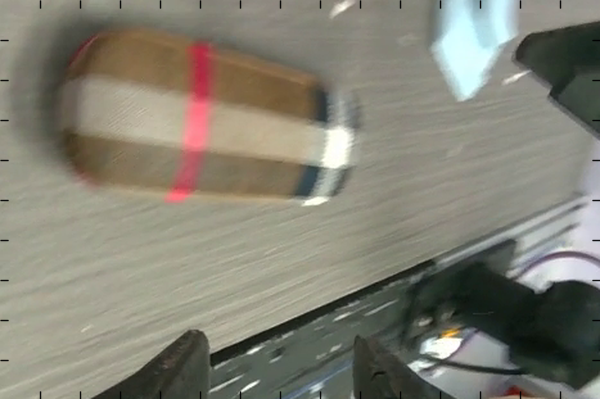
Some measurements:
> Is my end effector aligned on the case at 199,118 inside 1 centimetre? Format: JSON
{"result": false}
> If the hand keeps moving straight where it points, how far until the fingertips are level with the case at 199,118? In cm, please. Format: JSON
{"result_cm": 9.7}
